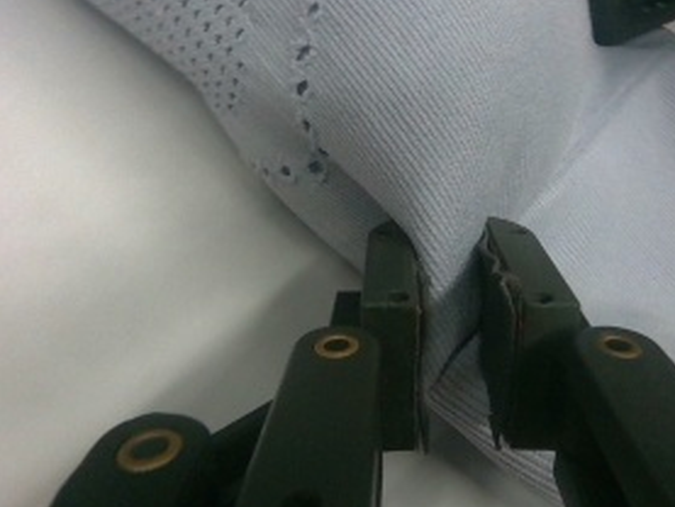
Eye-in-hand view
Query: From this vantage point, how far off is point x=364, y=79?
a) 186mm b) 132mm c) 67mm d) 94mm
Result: d) 94mm
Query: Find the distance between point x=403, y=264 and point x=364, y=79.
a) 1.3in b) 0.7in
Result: a) 1.3in
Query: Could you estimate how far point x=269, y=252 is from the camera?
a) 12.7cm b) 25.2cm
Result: a) 12.7cm
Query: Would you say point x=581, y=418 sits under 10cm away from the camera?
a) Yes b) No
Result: a) Yes
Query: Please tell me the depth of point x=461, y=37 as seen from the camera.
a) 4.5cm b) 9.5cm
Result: b) 9.5cm
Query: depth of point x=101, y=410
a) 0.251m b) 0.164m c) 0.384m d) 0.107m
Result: d) 0.107m
